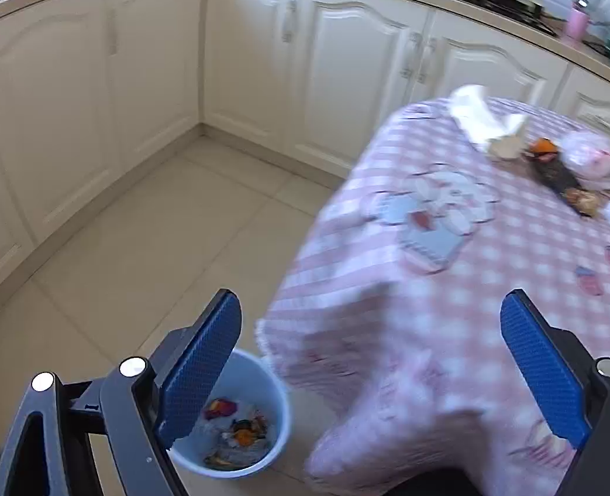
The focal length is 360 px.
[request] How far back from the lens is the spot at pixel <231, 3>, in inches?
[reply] 39.9 inches from the camera.
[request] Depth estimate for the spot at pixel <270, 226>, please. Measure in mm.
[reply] 1216 millimeters.
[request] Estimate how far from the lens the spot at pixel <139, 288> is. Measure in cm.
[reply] It's roughly 99.1 centimeters from the lens.
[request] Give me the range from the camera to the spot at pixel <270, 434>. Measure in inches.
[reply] The depth is 29.0 inches.
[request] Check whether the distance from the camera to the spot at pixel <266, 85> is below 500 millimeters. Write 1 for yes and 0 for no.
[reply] 0
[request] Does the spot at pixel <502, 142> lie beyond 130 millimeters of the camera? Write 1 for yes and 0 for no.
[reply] 1
